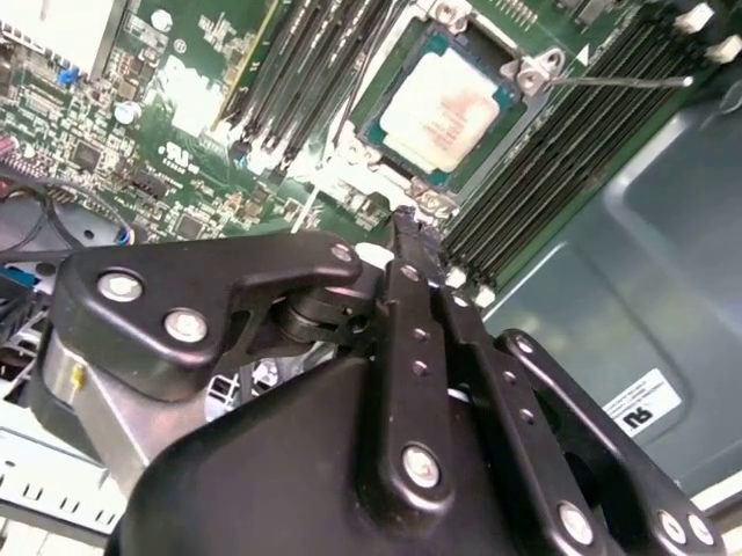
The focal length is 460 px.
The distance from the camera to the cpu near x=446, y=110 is 20 cm.
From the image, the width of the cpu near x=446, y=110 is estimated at 4 cm.
